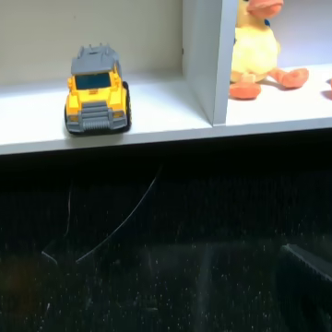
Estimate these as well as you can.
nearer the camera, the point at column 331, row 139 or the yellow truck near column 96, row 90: yellow truck near column 96, row 90
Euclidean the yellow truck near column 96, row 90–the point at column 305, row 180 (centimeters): 26.8
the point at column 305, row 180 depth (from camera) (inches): 15.2
